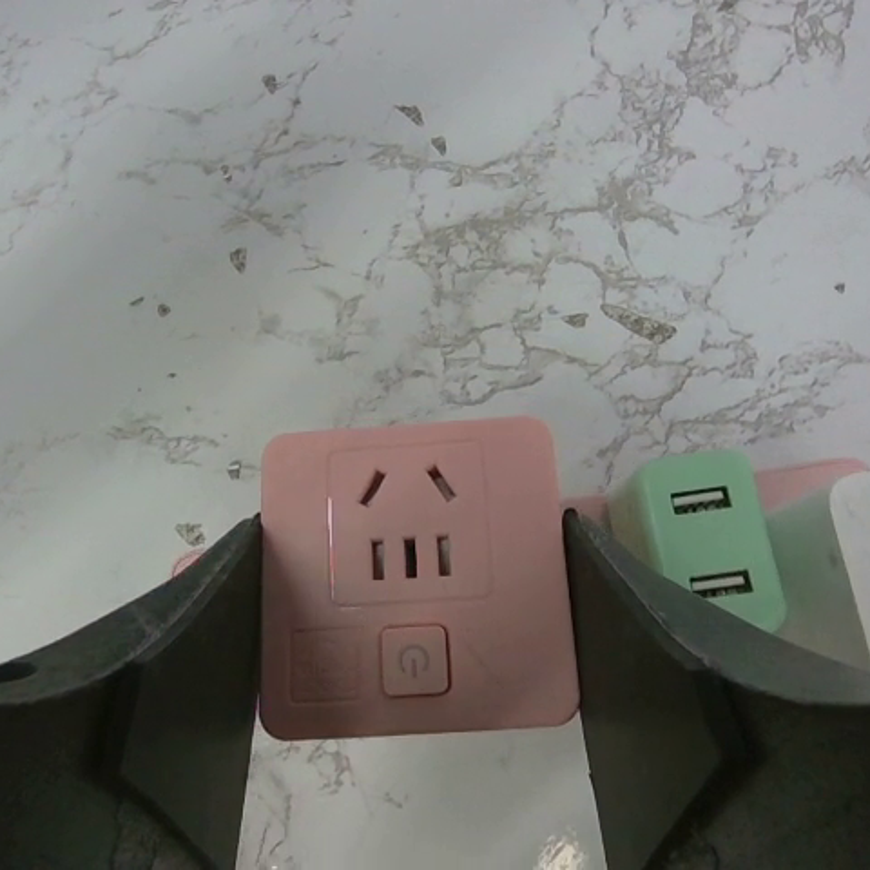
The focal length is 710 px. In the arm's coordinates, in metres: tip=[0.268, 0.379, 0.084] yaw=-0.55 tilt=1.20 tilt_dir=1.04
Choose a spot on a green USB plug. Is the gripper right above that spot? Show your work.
Green USB plug: at (687, 515)
Where the gripper would land: (418, 535)
Error right in the picture ≈ 0.058 m
Error up in the picture ≈ 0.004 m
Picture right, in the arm's axes = (cos(yaw), sin(yaw)) = (cos(-0.55), sin(-0.55)) = (0.853, -0.523)
Picture up, in the arm's axes = (-sin(yaw), cos(yaw)) = (0.523, 0.853)
Move = error right × picture right + error up × picture up = 0.058 × (0.853, -0.523) + 0.004 × (0.523, 0.853) = (0.052, -0.027) m
Target = tip + move = (0.268, 0.379) + (0.052, -0.027) = (0.320, 0.352) m
Length of the move = √(0.052² + (-0.027)²) = 0.059 m
Lined up (within 0.02 m)? 0.059 ≥ 0.02, so no
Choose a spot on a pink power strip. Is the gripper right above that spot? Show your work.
Pink power strip: at (417, 617)
Where the gripper would land: (418, 535)
Error right in the picture ≈ 0.001 m
Error up in the picture ≈ -0.018 m
Picture right, in the arm's axes = (cos(yaw), sin(yaw)) = (cos(-0.55), sin(-0.55)) = (0.853, -0.523)
Picture up, in the arm's axes = (-sin(yaw), cos(yaw)) = (0.523, 0.853)
Move = error right × picture right + error up × picture up = 0.001 × (0.853, -0.523) + (-0.018) × (0.523, 0.853) = (-0.009, -0.016) m
Target = tip + move = (0.268, 0.379) + (-0.009, -0.016) = (0.259, 0.363) m
Length of the move = √((-0.009)² + (-0.016)²) = 0.018 m
Lined up (within 0.02 m)? 0.018 < 0.02, so yes
